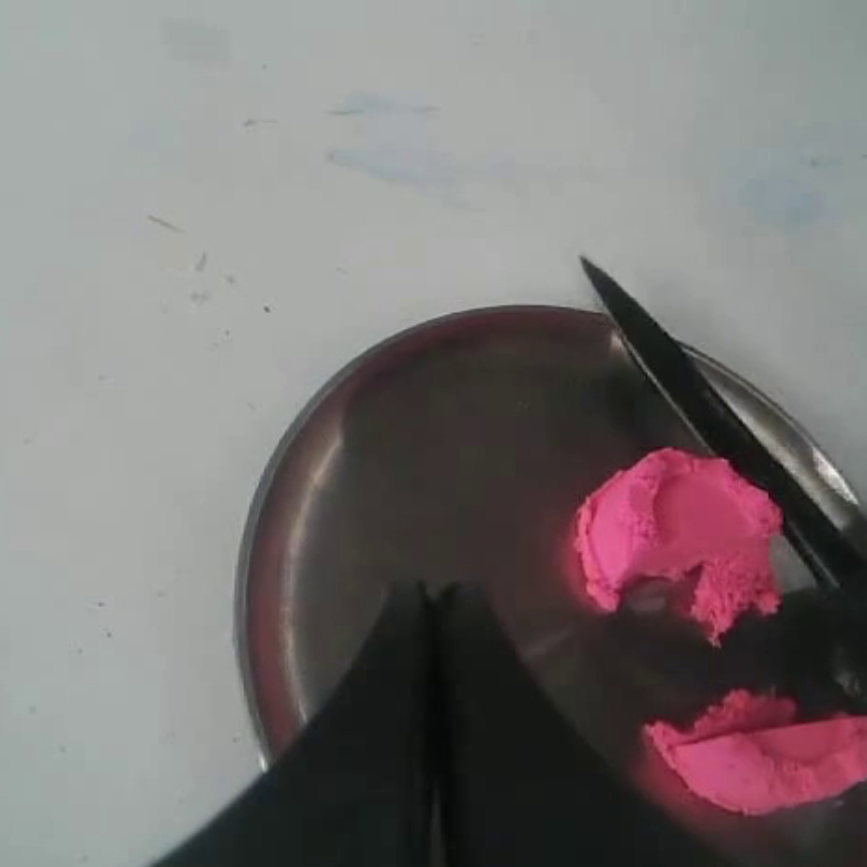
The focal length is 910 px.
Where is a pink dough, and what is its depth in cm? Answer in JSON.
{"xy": [754, 761], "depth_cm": 30.0}
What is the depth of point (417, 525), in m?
0.348
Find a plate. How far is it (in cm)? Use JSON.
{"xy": [445, 460], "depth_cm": 36.6}
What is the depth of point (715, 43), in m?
0.574
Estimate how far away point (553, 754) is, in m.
0.078
